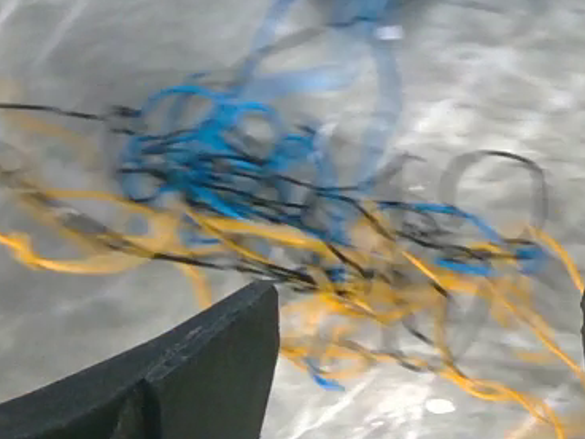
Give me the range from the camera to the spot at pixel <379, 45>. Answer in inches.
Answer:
10.4 inches.
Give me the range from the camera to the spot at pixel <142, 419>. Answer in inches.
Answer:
3.6 inches.
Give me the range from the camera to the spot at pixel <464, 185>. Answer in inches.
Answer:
9.8 inches.
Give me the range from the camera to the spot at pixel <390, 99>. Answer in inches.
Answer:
10.4 inches.
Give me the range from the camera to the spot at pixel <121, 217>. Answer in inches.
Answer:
12.5 inches.
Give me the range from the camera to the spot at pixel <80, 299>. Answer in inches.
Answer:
12.9 inches.
